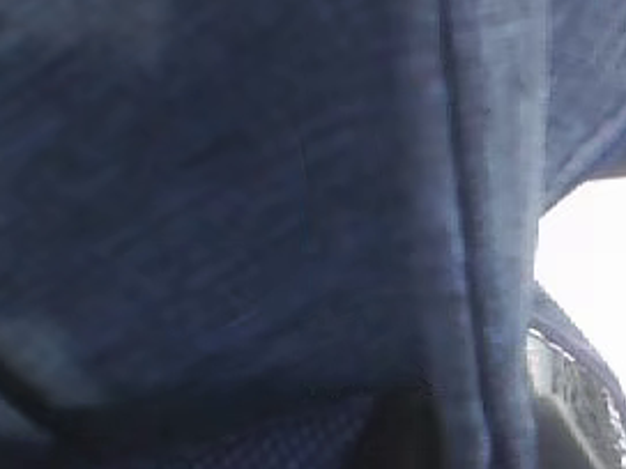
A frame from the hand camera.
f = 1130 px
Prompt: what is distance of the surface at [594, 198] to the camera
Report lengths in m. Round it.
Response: Around 0.34 metres

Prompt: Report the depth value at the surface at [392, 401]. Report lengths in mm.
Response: Around 118 millimetres

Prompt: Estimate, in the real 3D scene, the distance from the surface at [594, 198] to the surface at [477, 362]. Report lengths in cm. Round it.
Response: Around 25 centimetres

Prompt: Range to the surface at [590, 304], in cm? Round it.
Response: Around 34 centimetres

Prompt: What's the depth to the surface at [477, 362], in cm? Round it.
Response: Around 10 centimetres

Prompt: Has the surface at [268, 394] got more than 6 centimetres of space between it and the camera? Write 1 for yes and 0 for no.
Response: 1

